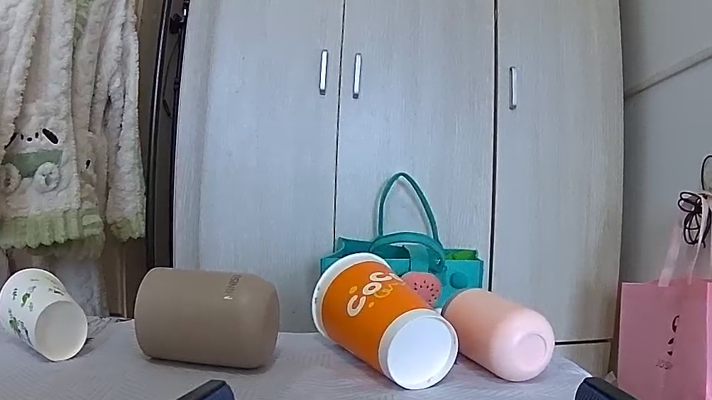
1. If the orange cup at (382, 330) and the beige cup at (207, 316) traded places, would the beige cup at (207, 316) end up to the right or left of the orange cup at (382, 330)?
Right
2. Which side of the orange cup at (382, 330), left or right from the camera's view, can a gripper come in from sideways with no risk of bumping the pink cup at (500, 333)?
Left
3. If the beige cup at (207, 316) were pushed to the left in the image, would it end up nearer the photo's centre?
No
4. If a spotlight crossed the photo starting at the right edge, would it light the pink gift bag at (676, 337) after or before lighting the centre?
Before
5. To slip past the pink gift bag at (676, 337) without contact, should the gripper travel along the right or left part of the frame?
Left
